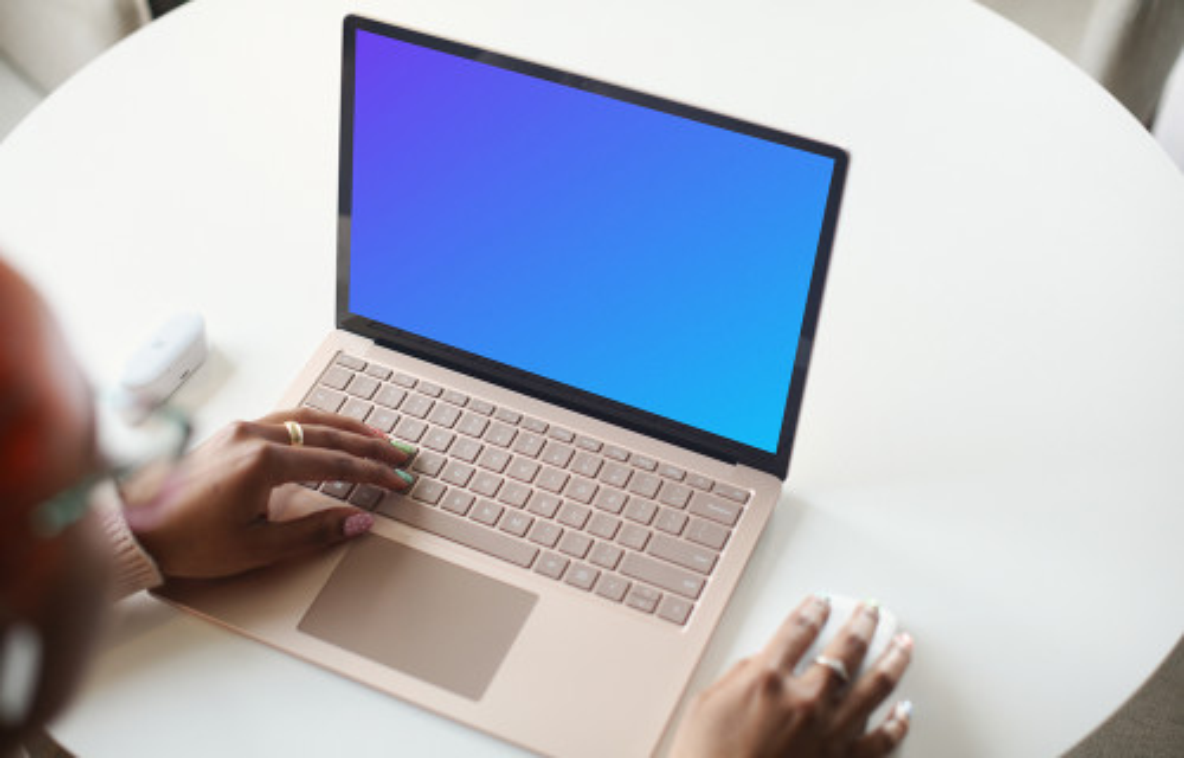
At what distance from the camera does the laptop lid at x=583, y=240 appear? Looks like 122.5 cm.
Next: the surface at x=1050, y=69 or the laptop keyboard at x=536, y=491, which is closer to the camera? The laptop keyboard at x=536, y=491 sits closer.
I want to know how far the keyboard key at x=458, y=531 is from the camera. Close to 121.9 cm.
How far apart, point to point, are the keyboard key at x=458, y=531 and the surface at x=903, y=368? Around 30.9 cm.
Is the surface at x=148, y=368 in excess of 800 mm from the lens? Yes.
